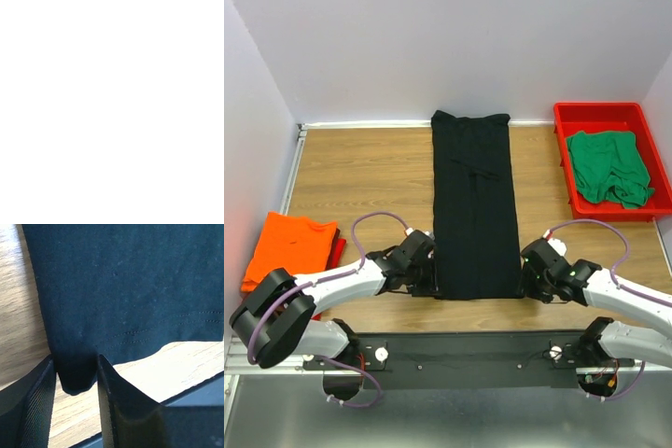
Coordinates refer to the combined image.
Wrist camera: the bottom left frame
Along the camera's viewing axis, the black cloth @ [137, 252] is 0.135 meters out.
Along the camera's viewing axis, pixel [51, 381] is 0.132 meters out.
Along the camera's viewing axis, pixel [179, 267] is 0.157 meters out.
Along the camera's viewing axis, pixel [104, 264] is 0.129 meters out.
Along the camera's viewing axis, pixel [84, 298] is 0.132 meters out.
Along the camera's viewing axis, pixel [157, 392] is 0.232 meters out.
Of pixel [8, 387] and pixel [153, 371], the one sitting further away is pixel [153, 371].
